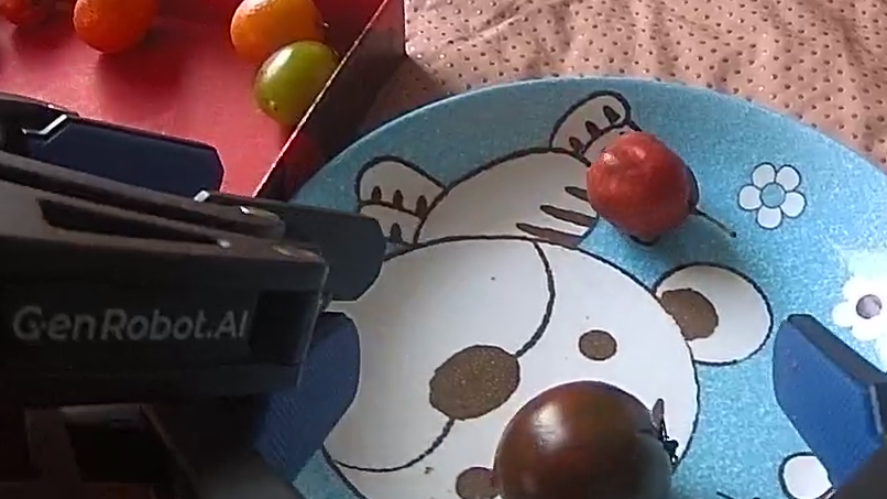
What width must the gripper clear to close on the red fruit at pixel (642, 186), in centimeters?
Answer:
3.4 centimeters
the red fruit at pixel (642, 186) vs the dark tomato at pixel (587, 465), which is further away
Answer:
the red fruit
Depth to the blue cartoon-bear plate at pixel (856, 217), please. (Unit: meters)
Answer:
0.250 meters
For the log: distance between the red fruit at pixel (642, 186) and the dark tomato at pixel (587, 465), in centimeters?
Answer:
9.9 centimeters
